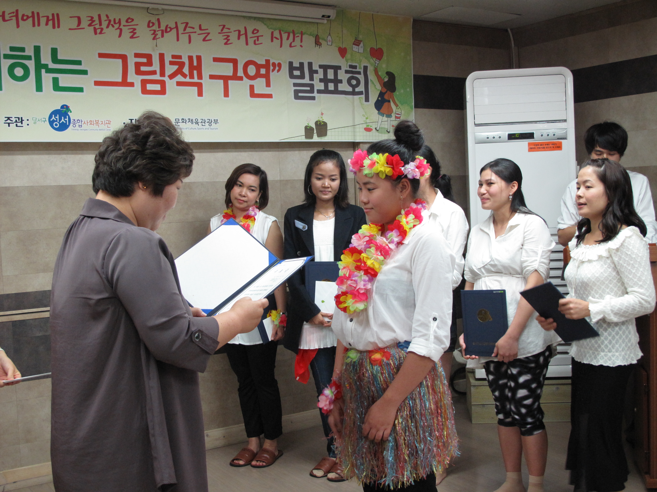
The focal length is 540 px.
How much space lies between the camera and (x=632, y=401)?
10.5 ft

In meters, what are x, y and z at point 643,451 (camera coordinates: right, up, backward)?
(1.54, -1.01, -2.63)

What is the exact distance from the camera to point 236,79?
3367mm

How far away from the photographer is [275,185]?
11.8 feet

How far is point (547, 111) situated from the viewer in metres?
3.67

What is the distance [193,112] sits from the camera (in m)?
3.27

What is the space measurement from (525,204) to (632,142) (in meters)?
1.88

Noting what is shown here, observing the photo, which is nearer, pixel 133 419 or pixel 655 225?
pixel 133 419

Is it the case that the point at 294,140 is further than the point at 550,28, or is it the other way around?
the point at 550,28

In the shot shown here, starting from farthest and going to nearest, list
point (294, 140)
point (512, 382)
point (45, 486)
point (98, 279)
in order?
point (294, 140), point (45, 486), point (512, 382), point (98, 279)

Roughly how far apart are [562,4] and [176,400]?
3919 millimetres

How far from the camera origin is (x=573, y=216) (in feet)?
10.8

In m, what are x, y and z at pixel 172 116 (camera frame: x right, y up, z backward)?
(-0.94, 0.78, -3.22)

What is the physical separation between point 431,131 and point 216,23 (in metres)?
1.80

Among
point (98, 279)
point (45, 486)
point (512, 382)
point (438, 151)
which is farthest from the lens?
point (438, 151)

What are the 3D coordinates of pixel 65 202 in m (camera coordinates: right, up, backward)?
(-1.51, 0.25, -3.07)

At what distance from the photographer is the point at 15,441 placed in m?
2.96

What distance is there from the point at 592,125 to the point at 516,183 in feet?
5.69

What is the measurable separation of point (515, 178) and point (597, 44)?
223cm

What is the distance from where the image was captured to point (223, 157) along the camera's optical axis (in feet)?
11.3

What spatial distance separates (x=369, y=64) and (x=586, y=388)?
8.35 feet

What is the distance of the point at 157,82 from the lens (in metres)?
3.17

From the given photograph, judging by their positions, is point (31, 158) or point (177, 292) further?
point (31, 158)
